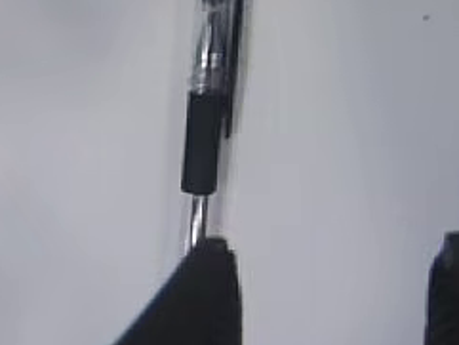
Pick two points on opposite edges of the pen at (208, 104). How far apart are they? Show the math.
Actual size: about 1.3 cm
Endpoints: (186, 102), (232, 107)
Size in pixels = sqrt((232 - 186)^2 + (107 - 102)^2) = 46 px
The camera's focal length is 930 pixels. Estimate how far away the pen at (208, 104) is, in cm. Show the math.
Depth = focal length * actual size / size in pixels = 930 * 1.3 / 46 = 26.3 cm
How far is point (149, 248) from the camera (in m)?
0.283
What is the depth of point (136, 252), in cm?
28.4
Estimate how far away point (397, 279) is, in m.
0.274
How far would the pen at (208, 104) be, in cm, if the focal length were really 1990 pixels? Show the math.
Depth = focal length * actual size / size in pixels = 1990 * 1.3 / 46 = 56.2 cm
